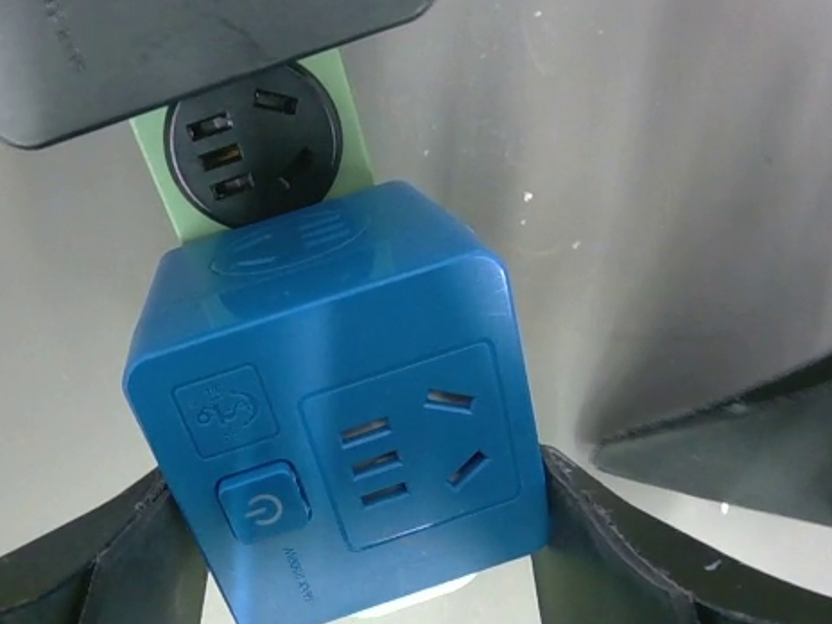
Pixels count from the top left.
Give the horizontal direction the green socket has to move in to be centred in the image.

right

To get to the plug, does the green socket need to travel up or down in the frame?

down

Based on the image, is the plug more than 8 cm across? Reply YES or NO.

NO

